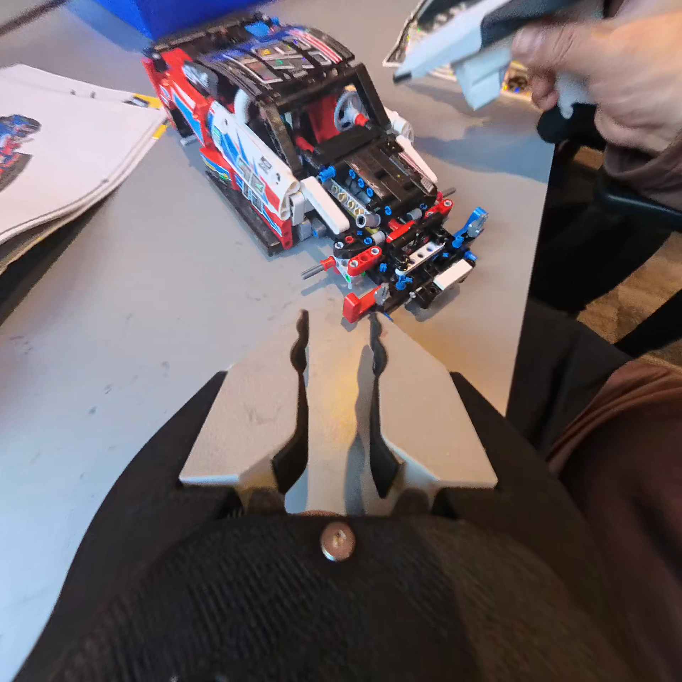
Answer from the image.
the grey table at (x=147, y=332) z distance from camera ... 0.177 meters
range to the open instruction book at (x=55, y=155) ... 0.235 meters
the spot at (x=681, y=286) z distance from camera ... 1.032 meters
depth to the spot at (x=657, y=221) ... 0.250 meters
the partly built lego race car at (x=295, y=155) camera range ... 0.168 meters
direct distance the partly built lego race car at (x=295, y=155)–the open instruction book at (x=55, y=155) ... 0.222 meters
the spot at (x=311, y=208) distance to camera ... 0.186 meters
